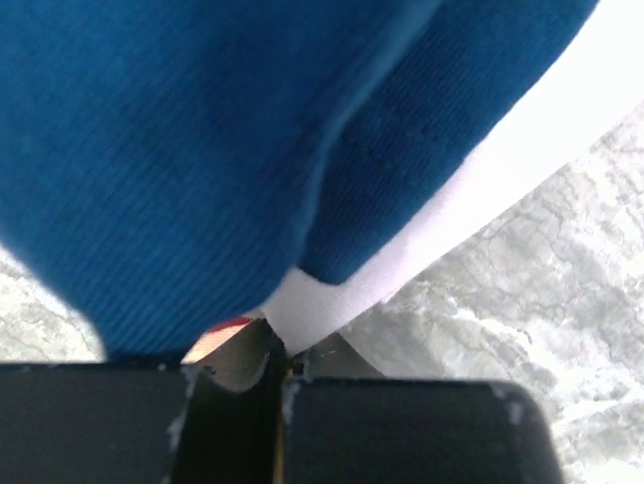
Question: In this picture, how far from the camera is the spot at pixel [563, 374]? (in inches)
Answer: roughly 6.5in

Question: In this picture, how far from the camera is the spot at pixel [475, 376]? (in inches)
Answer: roughly 6.4in

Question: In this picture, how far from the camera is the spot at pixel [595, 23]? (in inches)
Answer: roughly 5.2in

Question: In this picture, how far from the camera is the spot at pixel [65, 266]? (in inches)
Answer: roughly 2.5in

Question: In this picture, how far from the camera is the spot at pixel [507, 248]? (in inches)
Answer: roughly 6.1in

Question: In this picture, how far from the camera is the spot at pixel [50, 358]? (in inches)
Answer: roughly 6.1in

